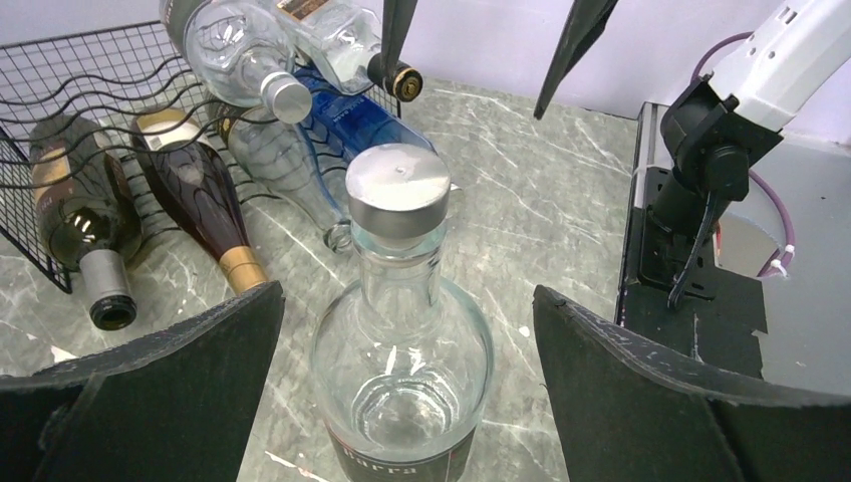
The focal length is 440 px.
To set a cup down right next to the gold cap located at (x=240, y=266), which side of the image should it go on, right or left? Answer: left
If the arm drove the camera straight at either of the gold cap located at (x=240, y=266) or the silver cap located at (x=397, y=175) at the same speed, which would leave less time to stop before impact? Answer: the silver cap
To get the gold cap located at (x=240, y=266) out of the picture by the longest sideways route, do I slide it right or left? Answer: right
